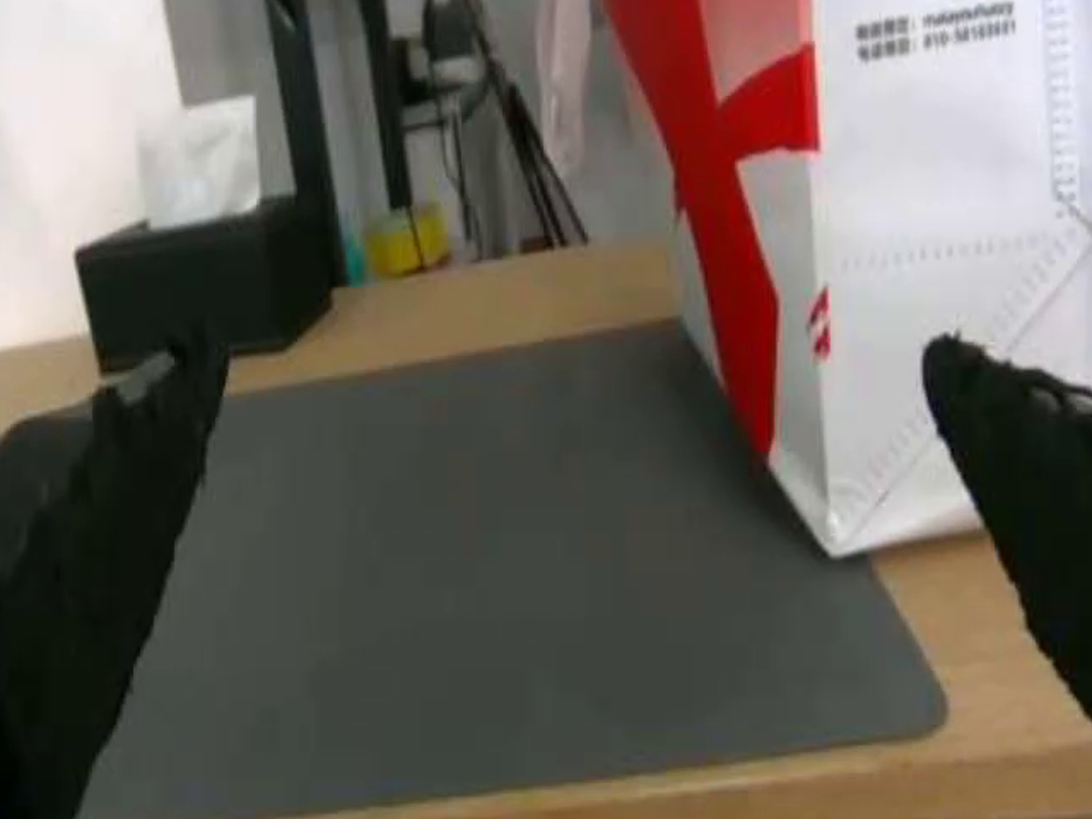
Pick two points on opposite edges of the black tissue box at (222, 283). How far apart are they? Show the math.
True span ≈ 23.0 cm
Edge pixels: (87, 310), (329, 263)
Span in the image = √((329 - 87)² + (310 - 263)²) = 247 px
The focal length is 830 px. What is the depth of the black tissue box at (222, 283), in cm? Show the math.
Depth = focal length × true span / span in the image = 830 × 23.0 / 247 = 77.3 cm
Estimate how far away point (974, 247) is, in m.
0.328
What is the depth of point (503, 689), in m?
0.340
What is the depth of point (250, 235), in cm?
74.5
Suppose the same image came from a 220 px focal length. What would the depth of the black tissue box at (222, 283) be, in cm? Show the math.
Depth = focal length × true span / span in the image = 220 × 23.0 / 247 = 20.5 cm
